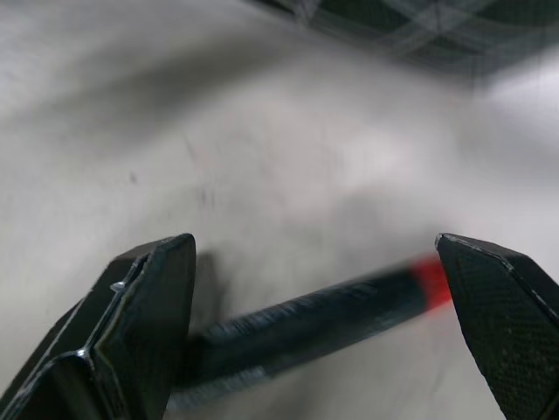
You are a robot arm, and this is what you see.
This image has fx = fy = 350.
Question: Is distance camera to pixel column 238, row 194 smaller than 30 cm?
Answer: yes

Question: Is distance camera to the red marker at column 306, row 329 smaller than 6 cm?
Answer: no

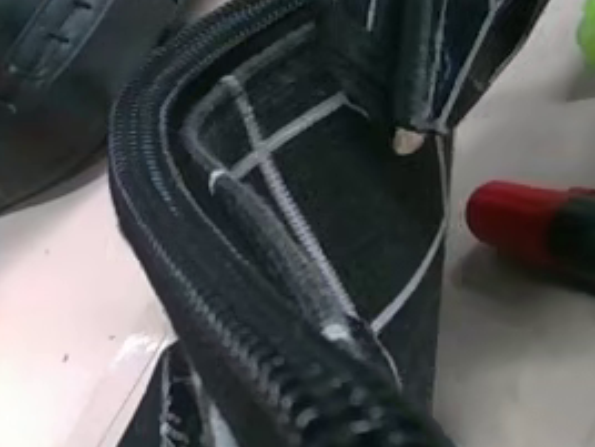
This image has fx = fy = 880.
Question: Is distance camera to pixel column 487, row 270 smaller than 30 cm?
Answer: yes

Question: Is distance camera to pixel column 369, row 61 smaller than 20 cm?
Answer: yes

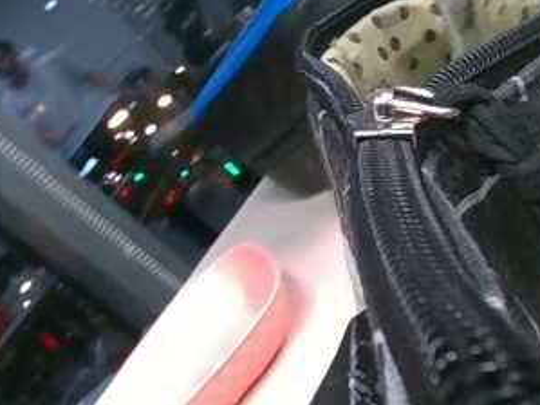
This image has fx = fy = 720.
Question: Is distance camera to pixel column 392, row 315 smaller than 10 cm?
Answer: yes

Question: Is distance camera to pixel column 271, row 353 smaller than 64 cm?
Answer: yes

